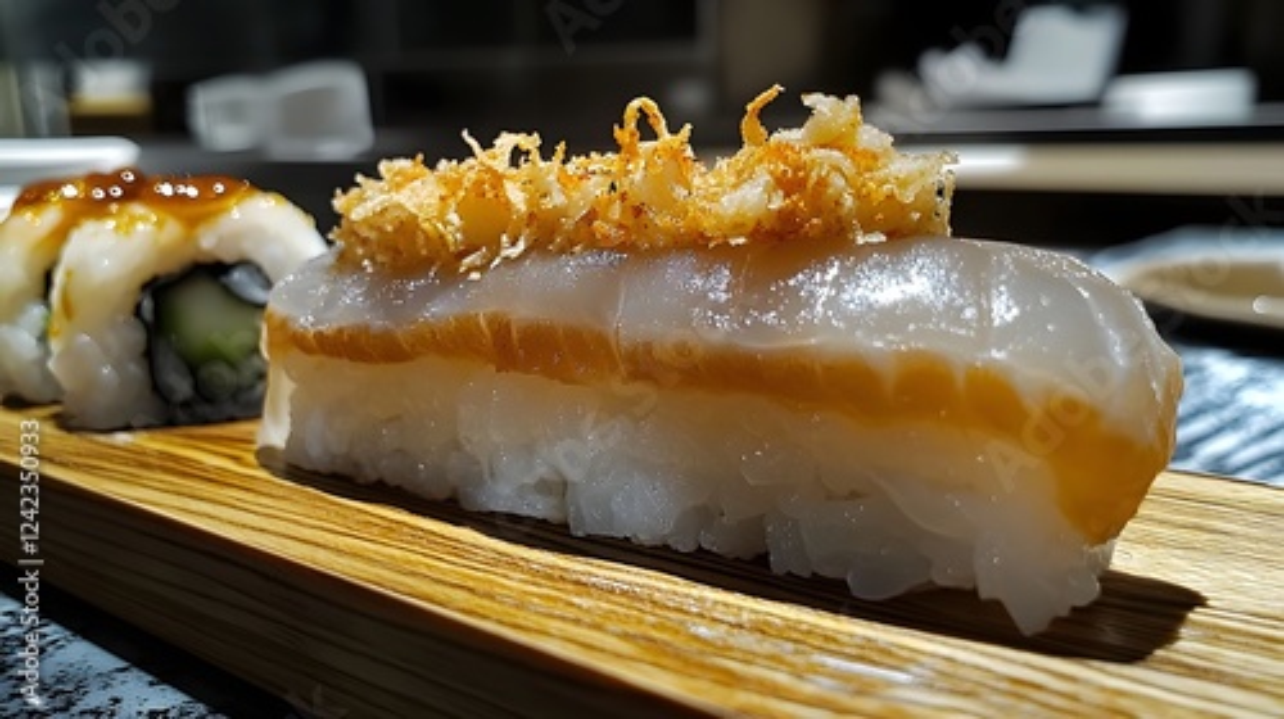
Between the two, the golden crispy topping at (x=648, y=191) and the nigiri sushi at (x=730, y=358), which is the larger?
The nigiri sushi.
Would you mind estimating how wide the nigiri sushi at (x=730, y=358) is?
Approximately 3.4 centimeters.
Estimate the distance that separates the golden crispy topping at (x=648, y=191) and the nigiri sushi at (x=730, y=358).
Approximately 1.7 centimeters.
